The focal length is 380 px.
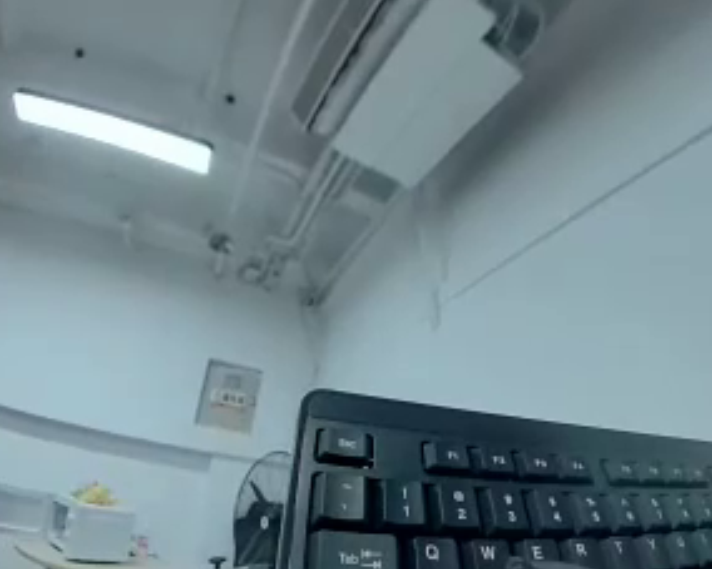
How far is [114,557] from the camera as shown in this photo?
123.5 cm

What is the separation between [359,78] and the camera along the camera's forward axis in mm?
1805

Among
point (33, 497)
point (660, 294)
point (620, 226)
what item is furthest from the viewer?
point (33, 497)

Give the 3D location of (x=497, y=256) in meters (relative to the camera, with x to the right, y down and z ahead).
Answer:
(0.586, -0.129, 1.549)

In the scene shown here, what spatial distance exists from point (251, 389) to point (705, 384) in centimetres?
295.2

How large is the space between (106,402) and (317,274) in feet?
6.614

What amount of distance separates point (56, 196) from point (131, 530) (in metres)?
2.726

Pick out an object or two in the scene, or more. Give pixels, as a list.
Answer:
- keyboard (570,542)

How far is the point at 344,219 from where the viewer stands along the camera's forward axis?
2.947m

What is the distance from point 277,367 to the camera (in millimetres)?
3178

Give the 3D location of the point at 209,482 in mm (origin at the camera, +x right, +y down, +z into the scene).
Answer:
(-1151, 1463, 2529)

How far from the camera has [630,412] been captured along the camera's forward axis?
796 millimetres

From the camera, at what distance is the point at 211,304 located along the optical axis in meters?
3.202

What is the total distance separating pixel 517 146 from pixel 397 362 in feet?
4.012

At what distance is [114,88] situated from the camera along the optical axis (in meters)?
2.210

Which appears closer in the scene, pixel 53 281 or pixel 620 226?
pixel 620 226

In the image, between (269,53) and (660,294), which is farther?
(269,53)

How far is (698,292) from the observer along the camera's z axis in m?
0.752
